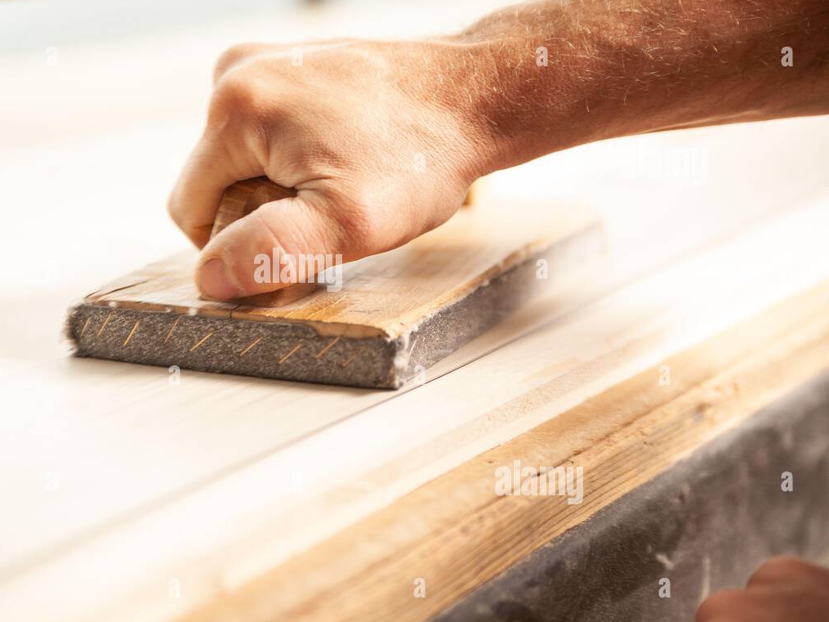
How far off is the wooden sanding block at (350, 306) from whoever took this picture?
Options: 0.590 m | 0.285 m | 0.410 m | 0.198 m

0.590 m

